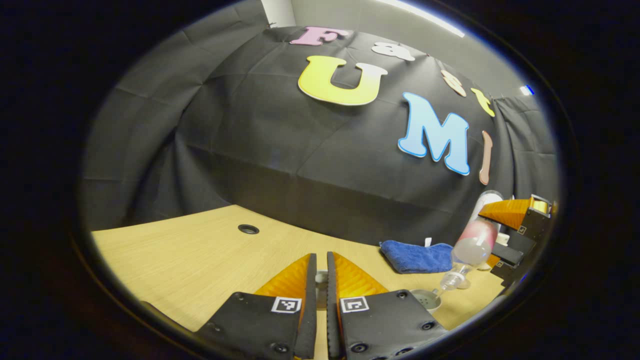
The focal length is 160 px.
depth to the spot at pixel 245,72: 46.4 centimeters.
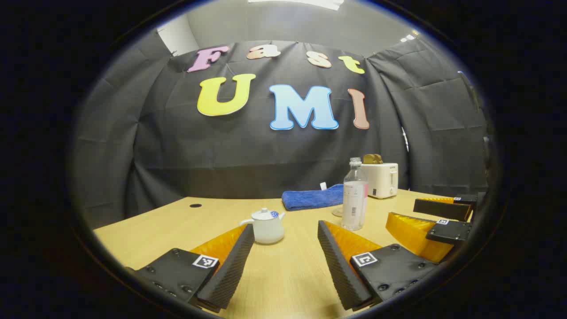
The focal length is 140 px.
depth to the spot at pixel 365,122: 74.4 centimeters.
